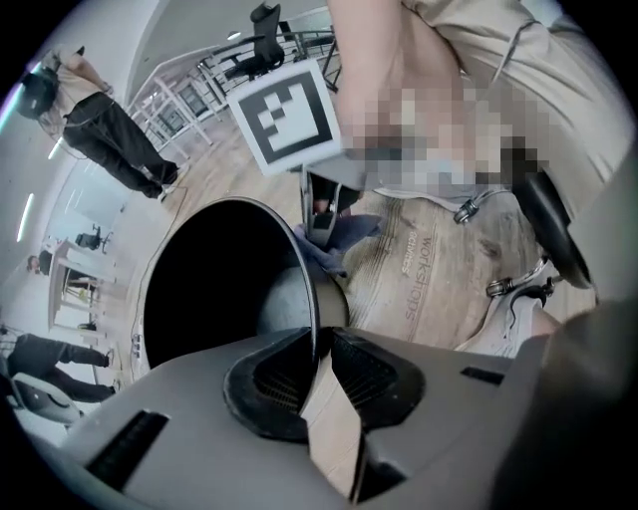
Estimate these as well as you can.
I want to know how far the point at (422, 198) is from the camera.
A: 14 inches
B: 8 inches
A
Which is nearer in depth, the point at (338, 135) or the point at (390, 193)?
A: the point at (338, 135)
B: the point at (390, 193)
A
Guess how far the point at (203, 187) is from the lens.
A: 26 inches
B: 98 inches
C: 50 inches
A
